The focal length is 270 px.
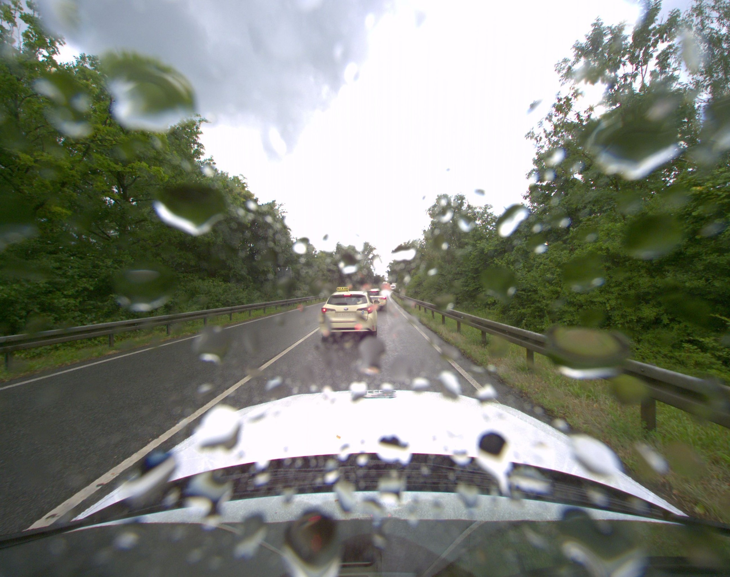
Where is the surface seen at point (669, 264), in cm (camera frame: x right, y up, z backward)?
(686, 51, -626)

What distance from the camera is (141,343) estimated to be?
8002 mm

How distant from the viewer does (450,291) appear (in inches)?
855

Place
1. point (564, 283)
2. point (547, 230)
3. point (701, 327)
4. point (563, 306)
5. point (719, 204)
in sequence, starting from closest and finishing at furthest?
point (719, 204)
point (701, 327)
point (563, 306)
point (564, 283)
point (547, 230)

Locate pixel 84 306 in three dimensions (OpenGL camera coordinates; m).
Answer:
(-9.38, -0.64, -8.98)

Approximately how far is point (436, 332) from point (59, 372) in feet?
29.1

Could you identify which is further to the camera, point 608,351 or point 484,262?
point 484,262

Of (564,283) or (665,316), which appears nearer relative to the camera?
(665,316)

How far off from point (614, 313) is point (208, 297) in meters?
17.9

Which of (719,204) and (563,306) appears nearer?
(719,204)

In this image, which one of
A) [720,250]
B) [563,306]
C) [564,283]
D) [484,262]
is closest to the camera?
[720,250]

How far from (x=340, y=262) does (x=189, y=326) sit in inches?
2079

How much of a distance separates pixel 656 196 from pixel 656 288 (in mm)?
2743

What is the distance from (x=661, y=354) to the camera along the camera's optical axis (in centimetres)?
622

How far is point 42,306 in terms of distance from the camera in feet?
25.9

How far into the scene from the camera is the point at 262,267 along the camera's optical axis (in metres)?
22.5

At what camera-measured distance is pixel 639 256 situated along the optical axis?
6564 mm

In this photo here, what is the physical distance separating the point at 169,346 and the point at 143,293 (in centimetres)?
622

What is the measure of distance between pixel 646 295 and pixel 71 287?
16.1 meters

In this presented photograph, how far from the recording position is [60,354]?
687 centimetres

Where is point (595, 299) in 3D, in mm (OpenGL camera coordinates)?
(5839, -316, -7063)

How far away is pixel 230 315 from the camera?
43.9 ft

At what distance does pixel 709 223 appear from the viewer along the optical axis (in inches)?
198
